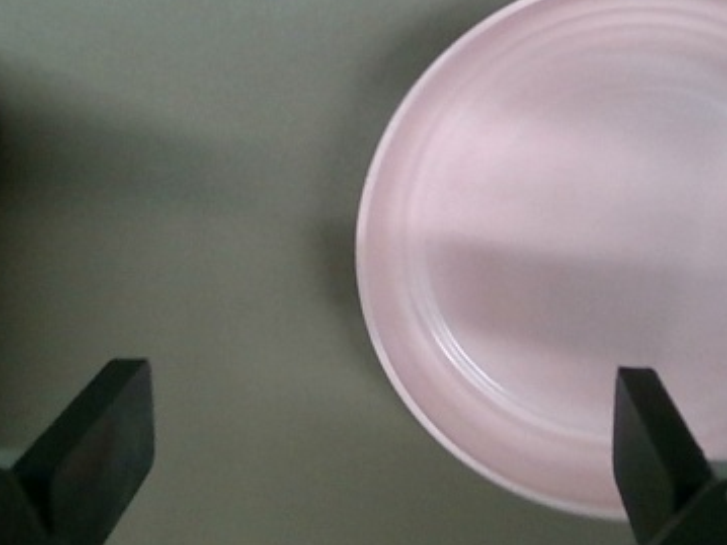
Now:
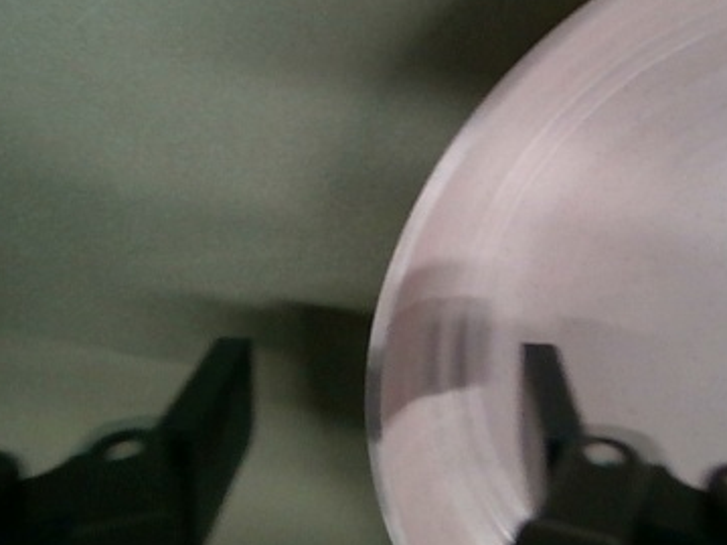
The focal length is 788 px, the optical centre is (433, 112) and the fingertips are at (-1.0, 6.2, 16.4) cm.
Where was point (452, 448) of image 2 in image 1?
[405, 311]
